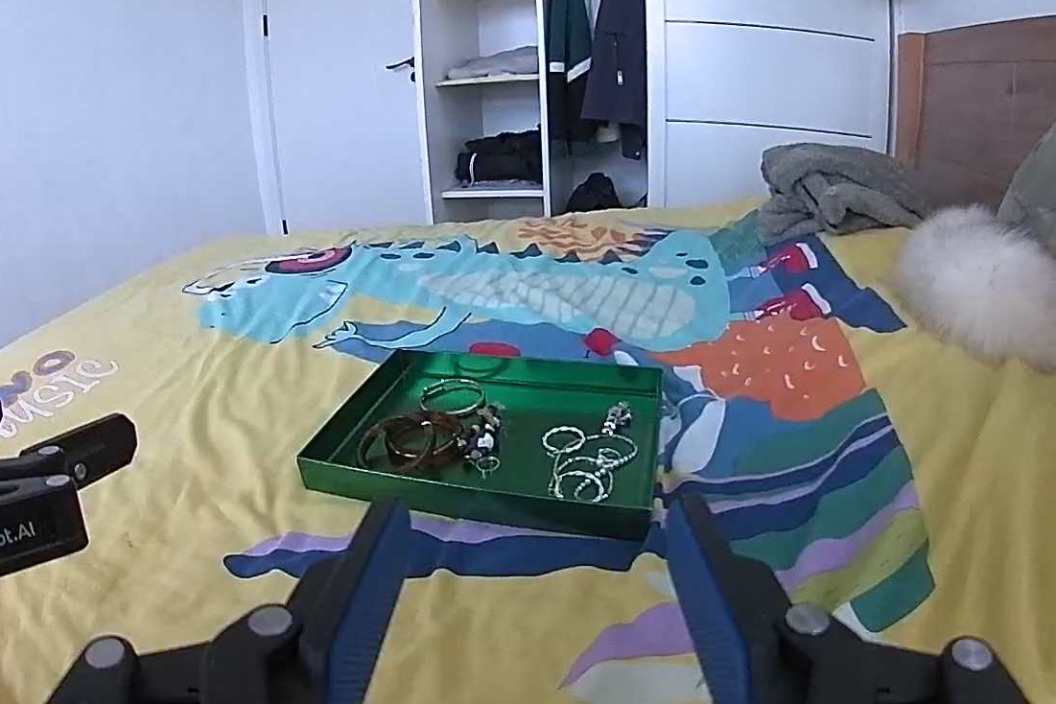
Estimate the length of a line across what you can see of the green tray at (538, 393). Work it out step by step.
Real size ≈ 31.0 cm
Opposite edges: (328, 420), (656, 455)
Apparent size = √((656 − 328)² + (455 − 420)²) = 330 px
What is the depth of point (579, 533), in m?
0.434
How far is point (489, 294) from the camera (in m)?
0.879
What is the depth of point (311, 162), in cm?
250.3
